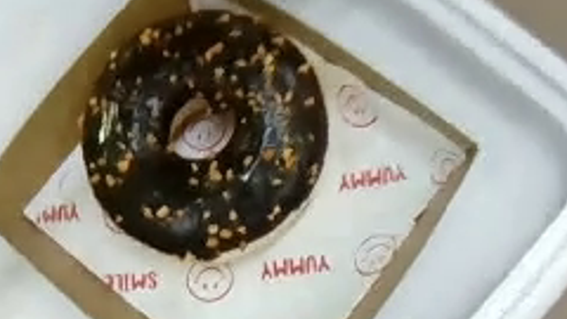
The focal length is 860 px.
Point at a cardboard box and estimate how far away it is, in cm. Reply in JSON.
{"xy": [48, 138], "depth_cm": 32.7}
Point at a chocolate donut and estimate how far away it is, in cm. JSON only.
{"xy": [194, 64], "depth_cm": 30.6}
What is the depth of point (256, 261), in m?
0.325
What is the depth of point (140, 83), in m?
0.310
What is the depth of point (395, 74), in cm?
33.6
